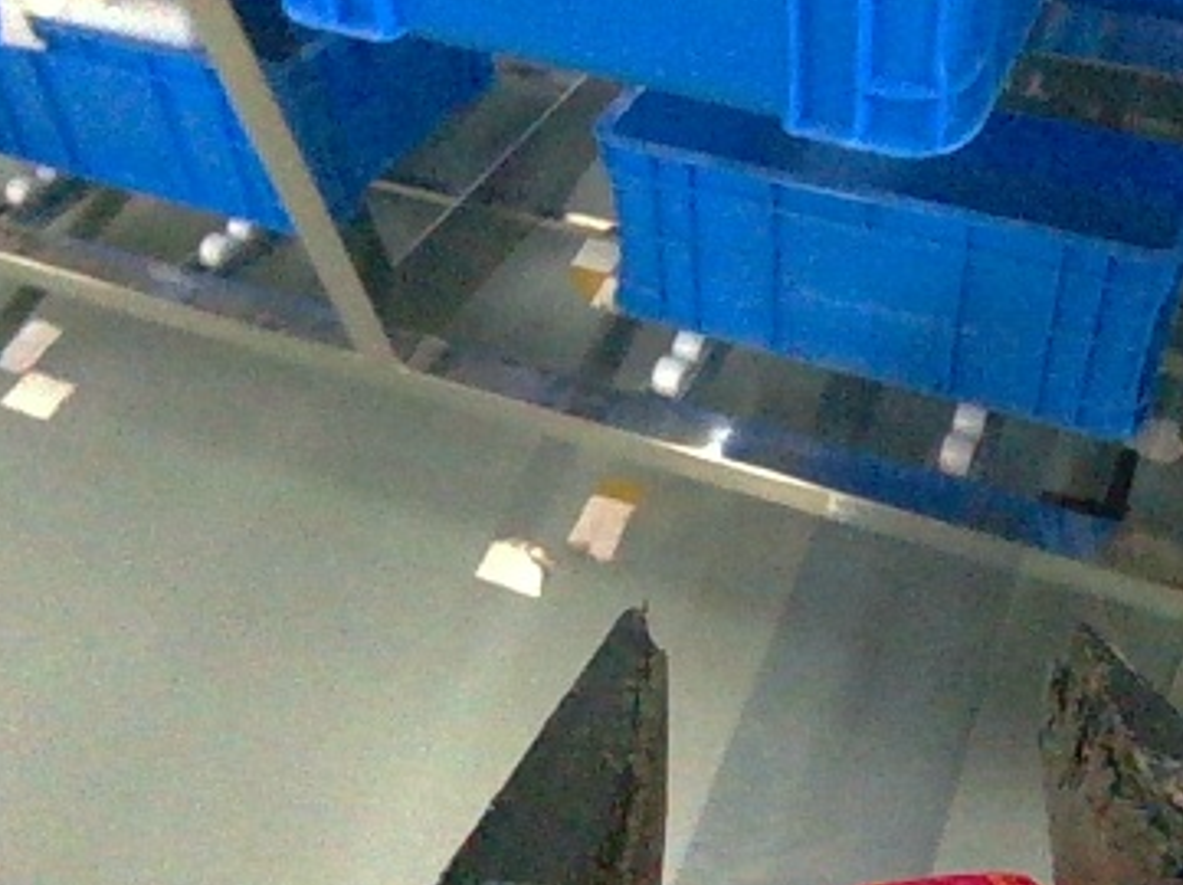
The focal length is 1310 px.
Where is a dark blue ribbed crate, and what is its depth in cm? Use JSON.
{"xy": [1001, 273], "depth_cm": 88.0}
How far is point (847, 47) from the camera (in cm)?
47.9
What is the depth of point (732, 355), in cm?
134.6
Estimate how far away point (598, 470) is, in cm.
127.6
